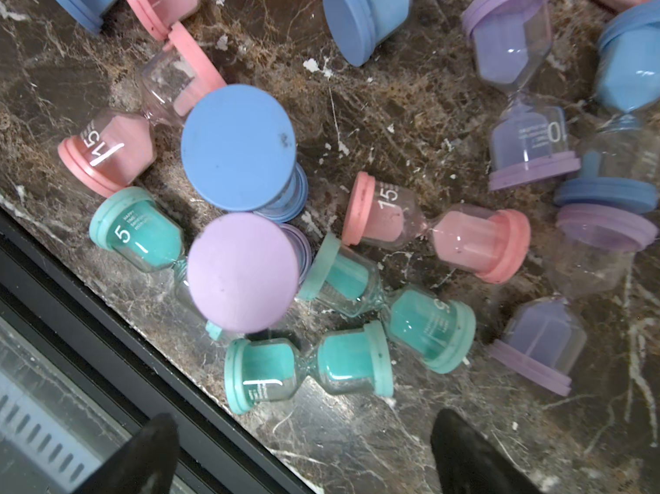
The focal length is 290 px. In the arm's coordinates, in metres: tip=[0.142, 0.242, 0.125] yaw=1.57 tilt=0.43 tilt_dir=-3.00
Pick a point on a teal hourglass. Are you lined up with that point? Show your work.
Teal hourglass: at (308, 367)
Where the gripper would land: (317, 329)
Gap right in the picture ≈ -0.005 m
Gap up in the picture ≈ -0.016 m
Picture right, in the arm's axes = (cos(yaw), sin(yaw)) = (cos(1.57), sin(1.57)) = (0.001, 1.000)
Picture up, in the arm's axes = (-sin(yaw), cos(yaw)) = (-1.000, 0.001)
Move = gap right × picture right + gap up × picture up = -0.005 × (0.001, 1.000) + (-0.016) × (-1.000, 0.001) = (0.016, -0.005) m
Goal = tip + move = (0.142, 0.242) + (0.016, -0.005) = (0.158, 0.237) m
Length of the move = √(0.016² + (-0.005)²) = 0.017 m
Lined up (within 0.02 m)? 0.017 < 0.02, so yes
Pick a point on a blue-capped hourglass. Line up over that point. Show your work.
Blue-capped hourglass: at (239, 146)
Where the gripper would land: (317, 329)
Gap right in the picture ≈ -0.026 m
Gap up in the picture ≈ 0.089 m
Picture right, in the arm's axes = (cos(yaw), sin(yaw)) = (cos(1.57), sin(1.57)) = (0.001, 1.000)
Picture up, in the arm's axes = (-sin(yaw), cos(yaw)) = (-1.000, 0.001)
Move = gap right × picture right + gap up × picture up = -0.026 × (0.001, 1.000) + 0.089 × (-1.000, 0.001) = (-0.089, -0.026) m
Goal = tip + move = (0.142, 0.242) + (-0.089, -0.026) = (0.053, 0.216) m
Length of the move = √((-0.089)² + (-0.026)²) = 0.093 m
Already lined up (within 0.02 m)? 0.093 ≥ 0.02, so no
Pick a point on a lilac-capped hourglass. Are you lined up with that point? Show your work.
Lilac-capped hourglass: at (243, 272)
Where the gripper would land: (317, 329)
Gap right in the picture ≈ -0.025 m
Gap up in the picture ≈ 0.046 m
Picture right, in the arm's axes = (cos(yaw), sin(yaw)) = (cos(1.57), sin(1.57)) = (0.001, 1.000)
Picture up, in the arm's axes = (-sin(yaw), cos(yaw)) = (-1.000, 0.001)
Move = gap right × picture right + gap up × picture up = -0.025 × (0.001, 1.000) + 0.046 × (-1.000, 0.001) = (-0.046, -0.025) m
Goal = tip + move = (0.142, 0.242) + (-0.046, -0.025) = (0.096, 0.217) m
Length of the move = √((-0.046)² + (-0.025)²) = 0.052 m
Lined up (within 0.02 m)? 0.052 ≥ 0.02, so no
